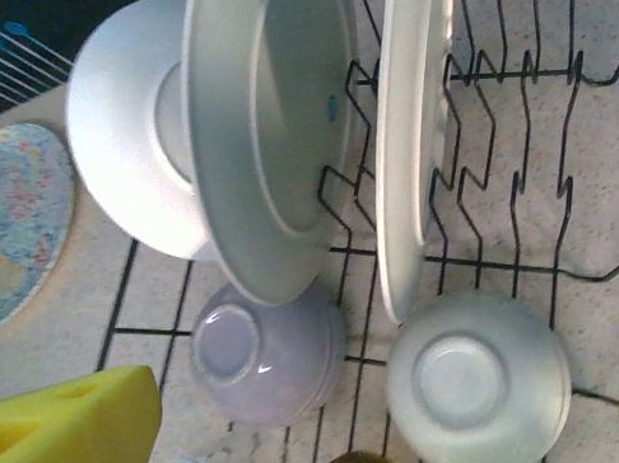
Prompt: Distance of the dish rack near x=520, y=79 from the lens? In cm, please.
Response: Approximately 40 cm.

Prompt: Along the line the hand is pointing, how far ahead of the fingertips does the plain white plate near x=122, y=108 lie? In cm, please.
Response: Approximately 24 cm.

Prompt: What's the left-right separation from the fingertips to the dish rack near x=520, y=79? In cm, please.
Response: 11 cm to the right.

